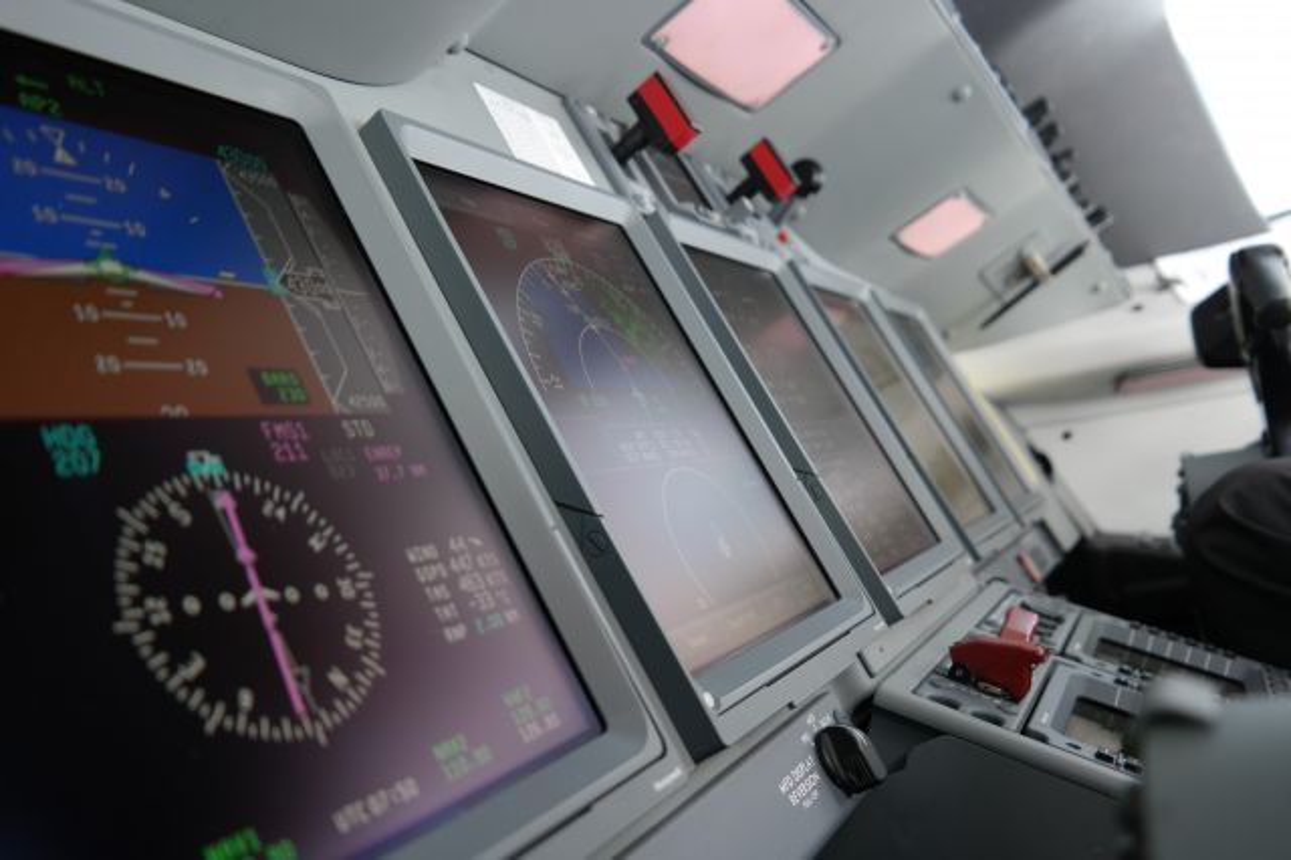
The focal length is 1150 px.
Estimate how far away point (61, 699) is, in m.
0.29
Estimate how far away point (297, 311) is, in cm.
38.8
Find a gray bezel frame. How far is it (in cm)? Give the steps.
Location: (525, 408)
Endpoints: (386, 112), (785, 705)
Size in pixels = sqrt((785 - 386)^2 + (705 - 112)^2) = 715 px
Real size: about 27.6 cm
Distance = focal length * real size / size in pixels = 1150 * 27.6 / 715 = 44.4 cm
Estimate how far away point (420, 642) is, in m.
0.36
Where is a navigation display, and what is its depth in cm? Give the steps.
Location: (636, 420)
Endpoints: (426, 166), (769, 630)
Size in pixels = sqrt((769 - 426)^2 + (630 - 166)^2) = 577 px
Real size: about 25.2 cm
Distance = focal length * real size / size in pixels = 1150 * 25.2 / 577 = 50.2 cm
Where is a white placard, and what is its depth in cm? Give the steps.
Location: (535, 136)
Endpoints: (477, 87), (592, 184)
Size in pixels = sqrt((592 - 477)^2 + (184 - 87)^2) = 150 px
Real size: about 8.0 cm
Distance = focal length * real size / size in pixels = 1150 * 8.0 / 150 = 61.3 cm
